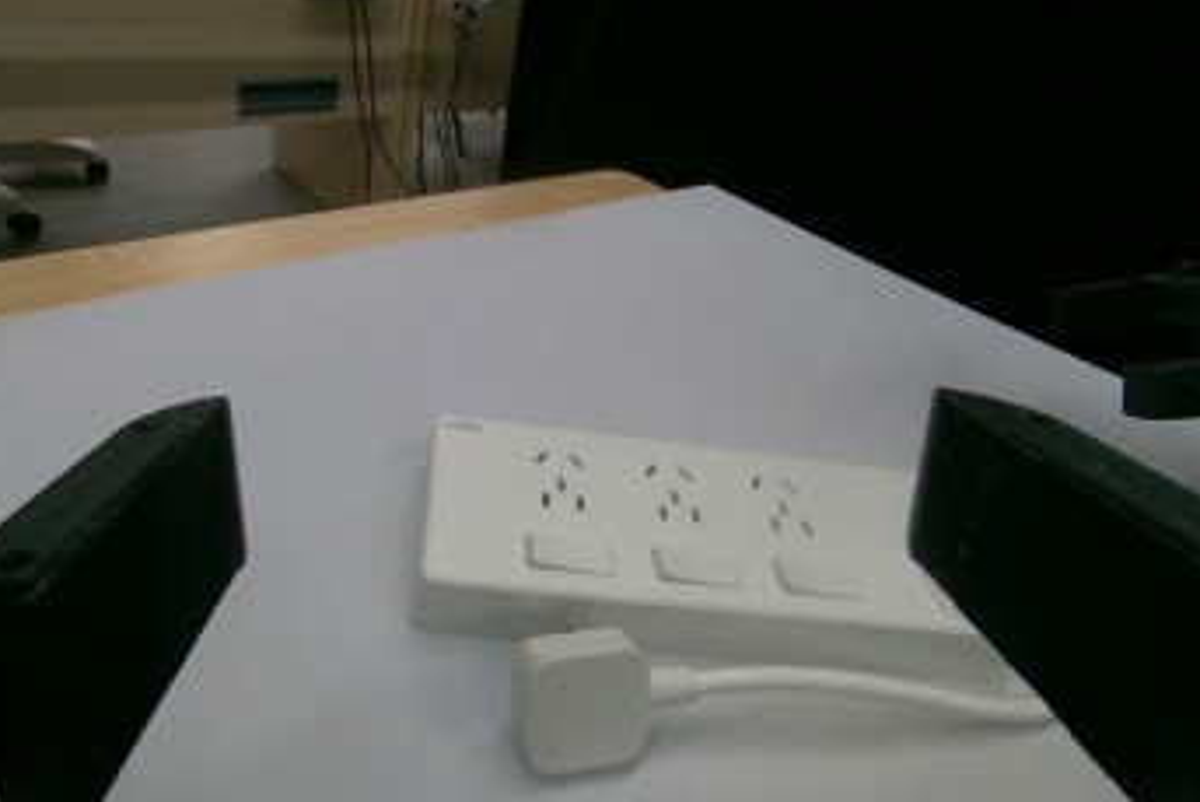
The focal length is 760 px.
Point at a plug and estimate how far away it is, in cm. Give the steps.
Pixel: (582, 670)
Endpoints: (516, 700), (648, 700)
Size in pixels = 648 - 516 = 132 px
True size: about 3.8 cm
Depth = focal length * true size / size in pixels = 760 * 3.8 / 132 = 21.9 cm
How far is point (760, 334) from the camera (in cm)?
46.6
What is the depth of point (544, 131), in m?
1.587
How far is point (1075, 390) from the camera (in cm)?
47.2
